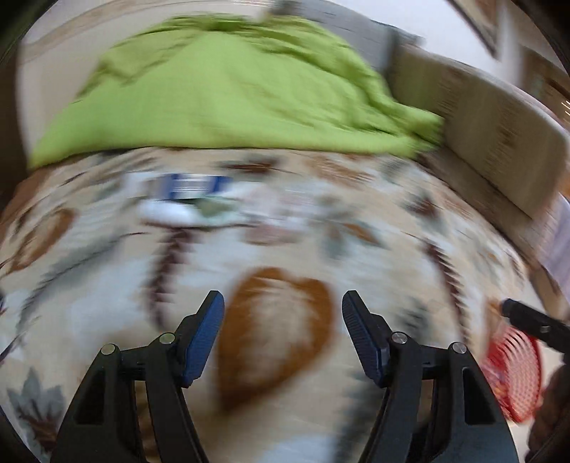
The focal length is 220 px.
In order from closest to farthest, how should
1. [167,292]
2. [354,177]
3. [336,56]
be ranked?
[167,292] < [354,177] < [336,56]

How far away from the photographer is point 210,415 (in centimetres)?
11.9

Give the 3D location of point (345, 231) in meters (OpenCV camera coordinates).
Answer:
(0.089, -0.008, 0.310)

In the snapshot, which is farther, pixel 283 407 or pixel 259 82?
pixel 259 82

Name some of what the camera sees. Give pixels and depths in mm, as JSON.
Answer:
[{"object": "leaf-patterned bed blanket", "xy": [356, 250], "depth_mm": 284}, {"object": "blurred blue-and-white paper wrappers", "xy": [193, 186], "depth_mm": 268}]

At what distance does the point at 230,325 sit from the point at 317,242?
0.15m

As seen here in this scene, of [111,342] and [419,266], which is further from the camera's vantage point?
[419,266]

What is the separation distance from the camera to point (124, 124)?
340mm

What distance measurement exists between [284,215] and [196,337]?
9.82 inches

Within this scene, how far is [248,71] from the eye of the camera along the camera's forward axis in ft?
1.51

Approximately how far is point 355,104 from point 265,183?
1.606ft

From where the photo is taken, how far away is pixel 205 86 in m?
0.40

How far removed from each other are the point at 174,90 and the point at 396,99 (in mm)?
834

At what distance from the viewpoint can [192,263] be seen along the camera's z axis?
0.23 meters

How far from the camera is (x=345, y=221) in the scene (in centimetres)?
32.7

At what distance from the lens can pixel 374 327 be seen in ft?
0.27

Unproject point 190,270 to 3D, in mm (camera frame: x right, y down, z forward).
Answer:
(-100, 36, 217)

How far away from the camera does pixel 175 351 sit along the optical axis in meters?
0.07
